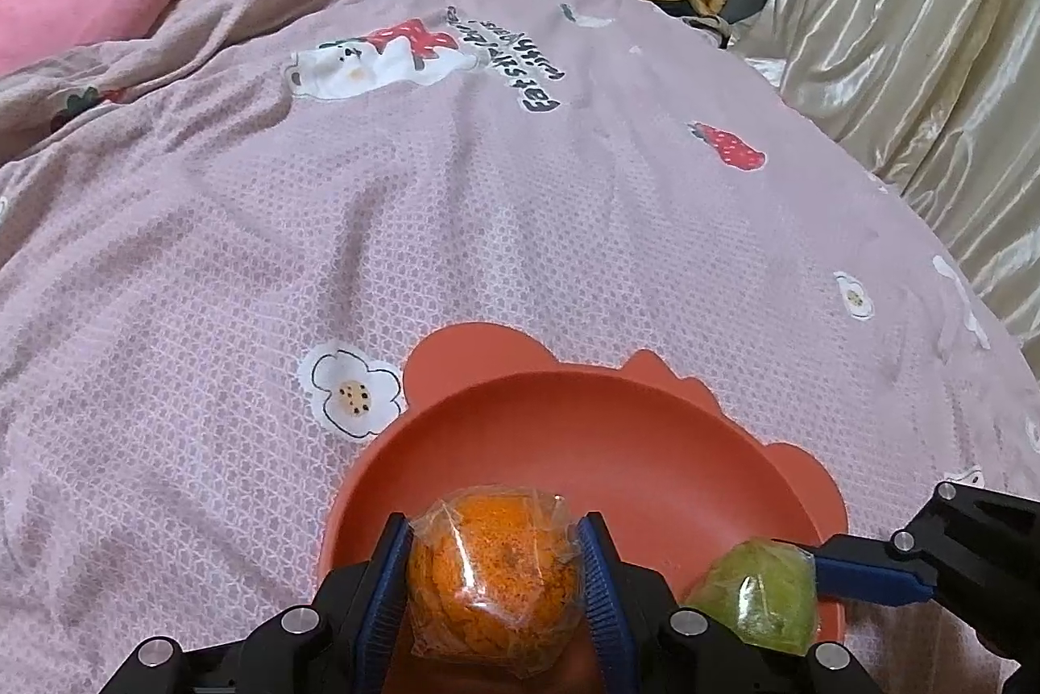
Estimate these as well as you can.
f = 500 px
If a tool sweeps the green fruit located at (759, 591) rightward in the camera image, does the green fruit located at (759, 591) get closer to the plastic-wrapped orange located at (495, 587)? Format: JSON

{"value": "no"}

To push the green fruit located at (759, 591) off the farther of the photo's left and right edges, which side of it do I poke, right or left? Format: JSON

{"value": "right"}

